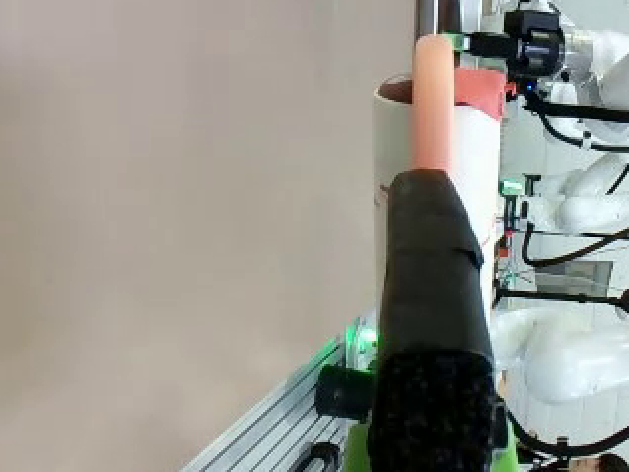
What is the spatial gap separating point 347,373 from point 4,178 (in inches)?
33.72

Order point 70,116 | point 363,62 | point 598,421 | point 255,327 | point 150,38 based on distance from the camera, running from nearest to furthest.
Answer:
point 70,116, point 150,38, point 255,327, point 363,62, point 598,421

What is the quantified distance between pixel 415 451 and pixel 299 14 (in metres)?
0.48

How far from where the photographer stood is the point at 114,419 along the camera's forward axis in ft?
1.20

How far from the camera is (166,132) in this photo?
0.39 meters

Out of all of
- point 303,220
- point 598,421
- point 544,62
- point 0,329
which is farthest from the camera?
point 598,421

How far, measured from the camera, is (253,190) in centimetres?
49.8

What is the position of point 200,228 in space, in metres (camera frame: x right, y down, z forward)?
(-0.069, -0.005, 0.434)

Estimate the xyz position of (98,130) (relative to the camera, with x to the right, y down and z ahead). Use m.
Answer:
(-0.104, -0.050, 0.335)

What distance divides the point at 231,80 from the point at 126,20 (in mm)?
115

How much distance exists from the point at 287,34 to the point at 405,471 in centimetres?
46.0

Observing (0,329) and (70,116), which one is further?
(70,116)

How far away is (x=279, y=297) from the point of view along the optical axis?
0.56 metres

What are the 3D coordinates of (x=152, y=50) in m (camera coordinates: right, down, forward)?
(-0.087, -0.097, 0.369)

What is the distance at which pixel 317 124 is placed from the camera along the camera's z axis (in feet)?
1.96

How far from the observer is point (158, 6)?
368 mm

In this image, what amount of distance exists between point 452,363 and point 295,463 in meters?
0.94

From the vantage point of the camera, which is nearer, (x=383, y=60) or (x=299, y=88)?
(x=299, y=88)

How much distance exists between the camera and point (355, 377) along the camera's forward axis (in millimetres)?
1084

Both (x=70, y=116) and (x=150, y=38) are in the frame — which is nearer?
(x=70, y=116)

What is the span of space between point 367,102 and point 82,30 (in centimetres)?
43.6

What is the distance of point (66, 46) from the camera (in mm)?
306

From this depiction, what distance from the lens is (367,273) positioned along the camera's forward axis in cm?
77.2
